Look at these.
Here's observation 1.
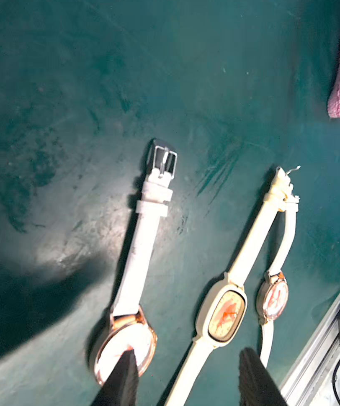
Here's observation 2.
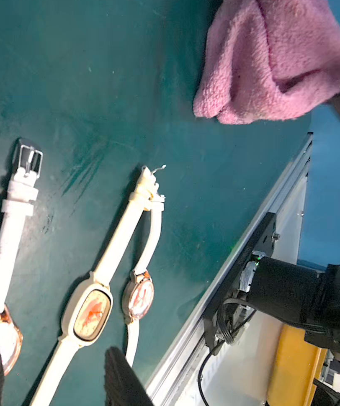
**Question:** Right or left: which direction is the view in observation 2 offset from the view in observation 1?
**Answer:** right

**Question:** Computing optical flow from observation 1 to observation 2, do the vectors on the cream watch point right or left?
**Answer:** left

